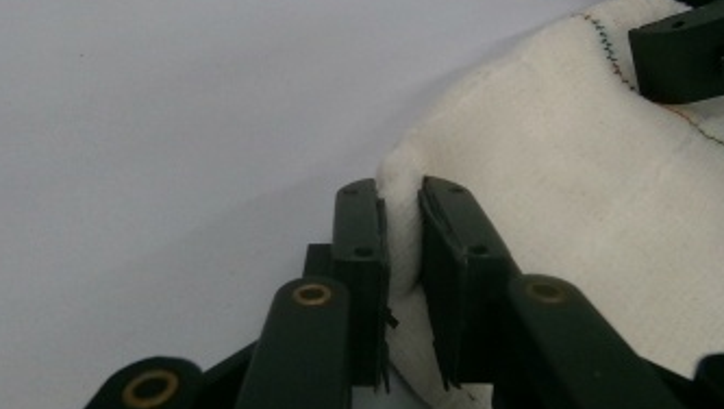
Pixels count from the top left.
(1) What distance separates the cloth at (588, 194) from the spot at pixel (7, 194)?
Solution: about 13.4 cm
(2) So how far is the spot at pixel (244, 194) from the spot at pixel (462, 318)?
Solution: about 6.8 cm
(3) Depth to the cloth at (588, 194), please.
Solution: about 10.1 cm
(4) How far into the scene is the spot at pixel (7, 194), counting from the camera?
Solution: about 11.1 cm
(5) How far away from the viewer does the spot at pixel (625, 57) sit?
Solution: about 12.7 cm
(6) Depth estimate for the spot at pixel (42, 220), please.
Solution: about 11.0 cm
(7) Does the spot at pixel (462, 318) lie farther from the camera than the spot at pixel (16, 392)?
Solution: nope
